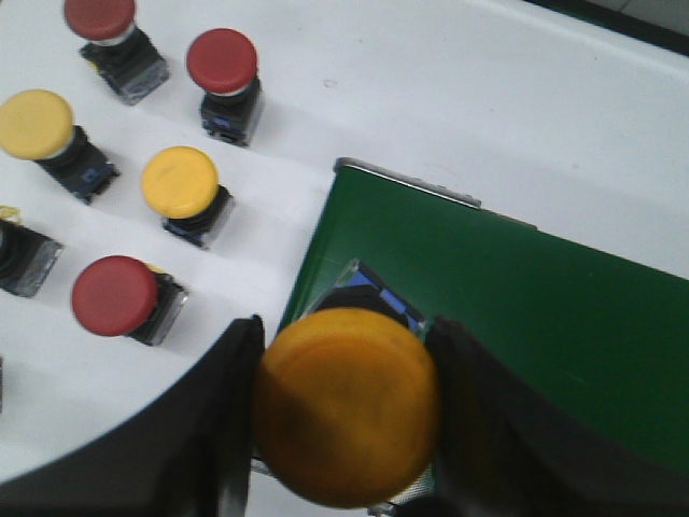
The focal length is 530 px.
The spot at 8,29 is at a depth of 36.1 centimeters.
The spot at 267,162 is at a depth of 35.3 centimeters.
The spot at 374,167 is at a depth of 28.3 centimeters.
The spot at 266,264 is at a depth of 33.5 centimeters.
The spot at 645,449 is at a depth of 26.0 centimeters.
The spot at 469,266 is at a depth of 27.6 centimeters.
